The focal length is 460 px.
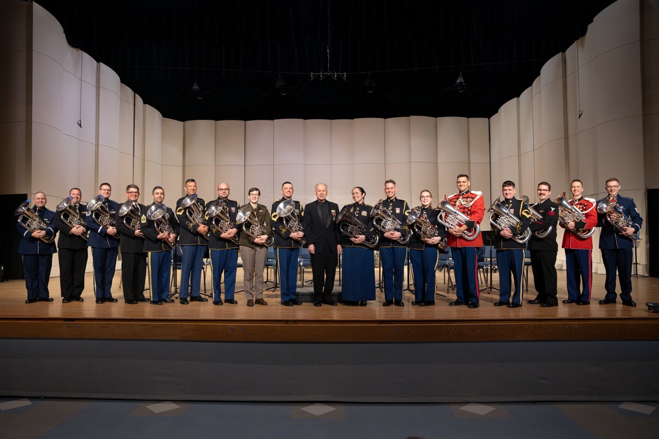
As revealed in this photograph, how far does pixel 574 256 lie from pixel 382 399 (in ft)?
10.5

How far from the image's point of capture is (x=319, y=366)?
4148 millimetres

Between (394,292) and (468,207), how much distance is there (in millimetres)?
1372

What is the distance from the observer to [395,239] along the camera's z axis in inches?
215

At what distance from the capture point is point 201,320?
4324mm

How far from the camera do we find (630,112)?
29.5ft

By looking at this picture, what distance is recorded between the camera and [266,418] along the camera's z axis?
369 centimetres

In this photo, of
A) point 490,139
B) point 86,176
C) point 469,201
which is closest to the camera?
point 469,201

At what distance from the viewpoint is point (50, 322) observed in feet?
14.2

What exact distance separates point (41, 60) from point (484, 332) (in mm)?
9796

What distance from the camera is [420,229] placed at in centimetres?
560

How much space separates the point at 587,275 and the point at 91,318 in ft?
18.0

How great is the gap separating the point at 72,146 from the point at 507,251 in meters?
9.24

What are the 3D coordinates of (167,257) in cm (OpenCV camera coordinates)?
(-208, 49, 586)

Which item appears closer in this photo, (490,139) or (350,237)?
(350,237)

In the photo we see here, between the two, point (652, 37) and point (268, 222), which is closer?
point (268, 222)

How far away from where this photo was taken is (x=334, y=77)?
34.4ft

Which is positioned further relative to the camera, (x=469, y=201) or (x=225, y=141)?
(x=225, y=141)

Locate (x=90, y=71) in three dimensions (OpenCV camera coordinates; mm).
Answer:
(-5582, -3465, 10664)

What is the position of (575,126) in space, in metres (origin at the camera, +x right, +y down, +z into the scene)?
(5.54, -2.11, 10.28)

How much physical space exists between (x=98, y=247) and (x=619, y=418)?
5805 millimetres

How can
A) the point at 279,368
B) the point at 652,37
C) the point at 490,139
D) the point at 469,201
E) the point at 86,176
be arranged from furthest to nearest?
the point at 490,139, the point at 86,176, the point at 652,37, the point at 469,201, the point at 279,368

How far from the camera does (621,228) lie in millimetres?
5375
